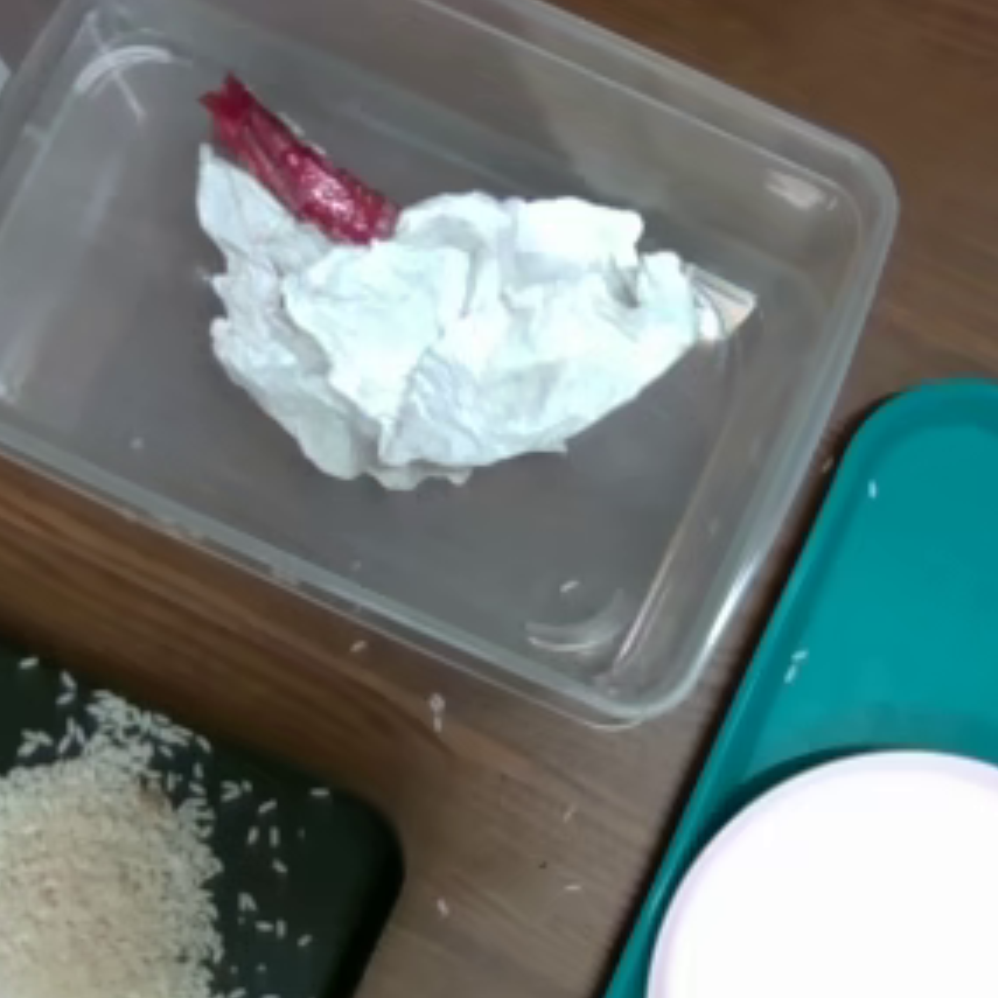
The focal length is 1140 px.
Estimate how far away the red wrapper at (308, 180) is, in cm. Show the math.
True span: about 8.0 cm
Edge pixels: (203, 97), (378, 236)
Apparent span = sqrt((378 - 203)^2 + (236 - 97)^2) = 223 px
Distance from the camera = focal length * true span / apparent span = 1140 * 8.0 / 223 = 40.9 cm
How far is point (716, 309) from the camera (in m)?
0.429
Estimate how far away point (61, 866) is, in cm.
41.8
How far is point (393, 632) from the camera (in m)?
0.429
